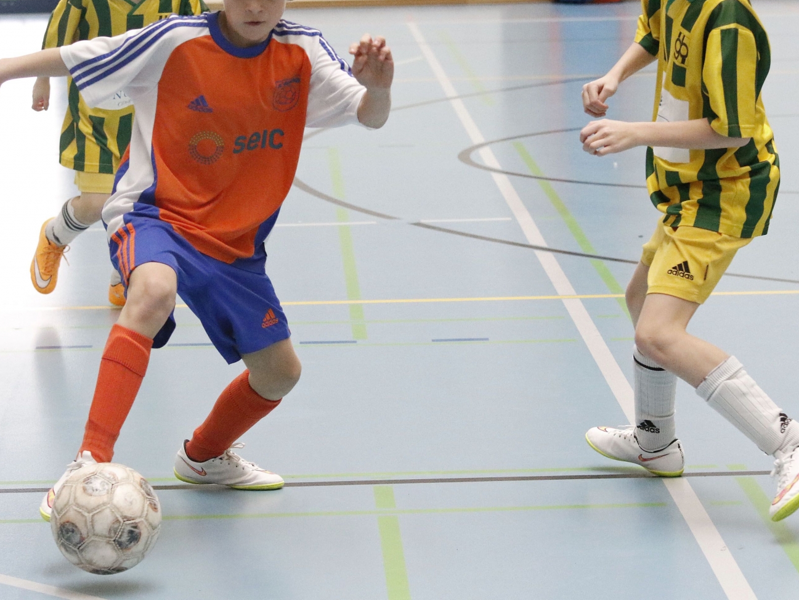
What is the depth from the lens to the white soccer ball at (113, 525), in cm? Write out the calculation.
Opposite edges: (50, 518), (161, 518)
Physical span across the line of sight ≈ 22.4 cm
Apparent span = 161 - 50 = 111 px
Focal length ≈ 2500 px
Depth = focal length * physical span / apparent span = 2500 * 22.4 / 111 = 504.5 cm
